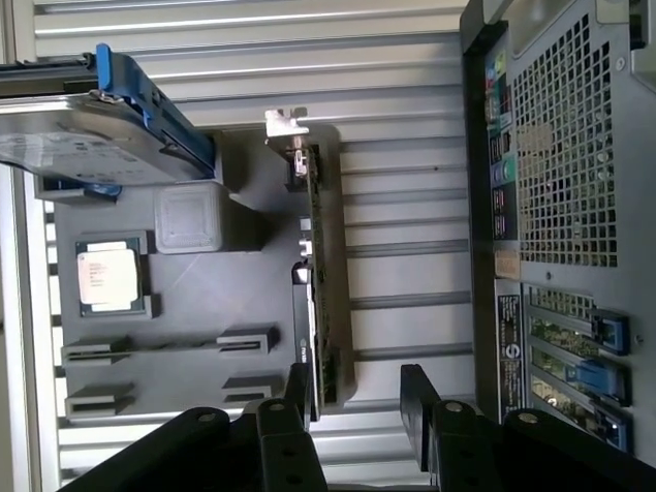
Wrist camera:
Input: Which one's nearer, the spot at pixel <565, 269> or the spot at pixel <93, 271>?
Output: the spot at pixel <565, 269>
Input: Find the distance between the spot at pixel <533, 72> and the camera. I need it in mm.
Output: 221 mm
Input: Quick one: depth of the spot at pixel <588, 226>? I need it in mm.
Output: 180 mm
Input: depth from camera for the spot at pixel <376, 284>
I need it in mm.
Output: 308 mm
